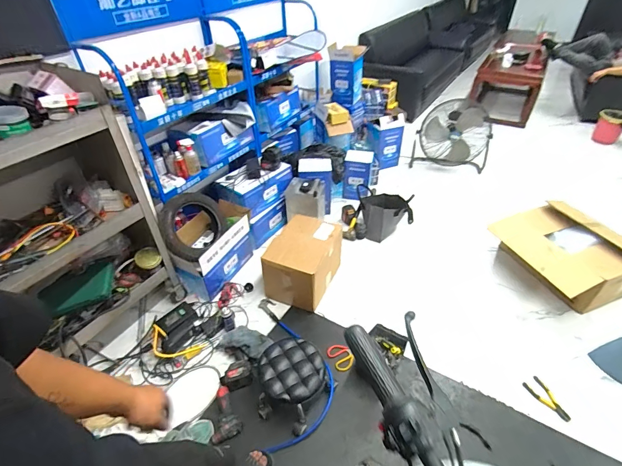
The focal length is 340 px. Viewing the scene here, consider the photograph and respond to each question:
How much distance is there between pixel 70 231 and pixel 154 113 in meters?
0.699

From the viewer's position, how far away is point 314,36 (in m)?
2.532

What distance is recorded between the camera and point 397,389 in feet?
1.449

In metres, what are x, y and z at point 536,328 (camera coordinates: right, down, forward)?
(1.149, 0.488, 1.750)

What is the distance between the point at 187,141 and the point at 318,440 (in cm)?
163.4

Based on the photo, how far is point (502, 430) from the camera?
1378 mm

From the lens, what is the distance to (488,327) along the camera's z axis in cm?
178.3

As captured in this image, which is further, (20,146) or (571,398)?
(571,398)

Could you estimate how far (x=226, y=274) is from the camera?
2.028 meters

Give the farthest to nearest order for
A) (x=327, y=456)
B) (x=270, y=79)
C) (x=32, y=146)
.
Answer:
(x=270, y=79)
(x=327, y=456)
(x=32, y=146)

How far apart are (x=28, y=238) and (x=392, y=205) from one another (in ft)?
6.184

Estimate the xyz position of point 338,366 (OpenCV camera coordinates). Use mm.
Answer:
(129, 630, 1614)

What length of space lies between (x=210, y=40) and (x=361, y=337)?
6.860 ft

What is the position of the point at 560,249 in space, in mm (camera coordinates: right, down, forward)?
(1358, 92, 1875)

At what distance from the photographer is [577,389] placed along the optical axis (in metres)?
1.488

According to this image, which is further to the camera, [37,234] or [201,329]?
[201,329]

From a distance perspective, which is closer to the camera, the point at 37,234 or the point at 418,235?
the point at 37,234

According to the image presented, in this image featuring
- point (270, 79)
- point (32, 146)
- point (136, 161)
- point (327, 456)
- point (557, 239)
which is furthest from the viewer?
point (270, 79)

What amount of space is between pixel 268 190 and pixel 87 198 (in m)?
1.009

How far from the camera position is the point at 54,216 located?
1474 mm

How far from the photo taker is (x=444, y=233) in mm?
2213

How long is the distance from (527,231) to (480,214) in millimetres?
517

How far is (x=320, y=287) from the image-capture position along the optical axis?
72.80 inches
